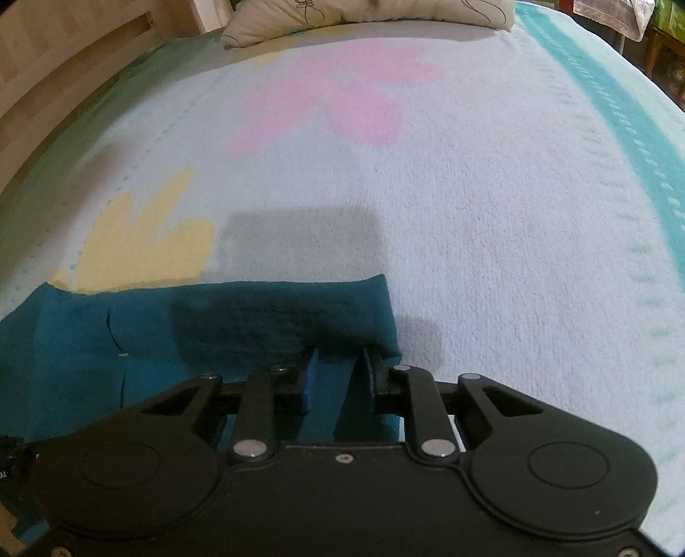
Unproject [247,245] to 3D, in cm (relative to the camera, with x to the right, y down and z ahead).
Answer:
(-6.1, -2.6, 18.7)

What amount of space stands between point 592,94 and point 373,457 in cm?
37.3

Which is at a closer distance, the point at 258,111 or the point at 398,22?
the point at 258,111

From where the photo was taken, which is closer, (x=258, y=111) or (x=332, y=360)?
(x=332, y=360)

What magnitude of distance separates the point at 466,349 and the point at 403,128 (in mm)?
167

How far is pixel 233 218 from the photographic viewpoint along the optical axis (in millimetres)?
201

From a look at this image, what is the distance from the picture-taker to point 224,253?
18.8 cm

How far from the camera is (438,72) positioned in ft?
0.830

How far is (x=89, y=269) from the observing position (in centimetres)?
21.2

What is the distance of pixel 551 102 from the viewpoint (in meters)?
0.212

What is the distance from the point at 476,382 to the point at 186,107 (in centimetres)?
42.5

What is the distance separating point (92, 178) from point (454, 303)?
1.440 ft

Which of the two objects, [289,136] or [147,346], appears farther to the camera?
[289,136]

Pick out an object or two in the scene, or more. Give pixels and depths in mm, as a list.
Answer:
- pants (240, 325): 135 mm
- bedspread (471, 214): 169 mm

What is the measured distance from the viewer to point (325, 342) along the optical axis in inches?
5.14

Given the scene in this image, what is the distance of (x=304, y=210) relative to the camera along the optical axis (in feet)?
0.630

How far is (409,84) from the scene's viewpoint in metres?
0.248

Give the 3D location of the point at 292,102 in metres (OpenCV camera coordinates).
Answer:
(-0.053, -0.176, 0.266)
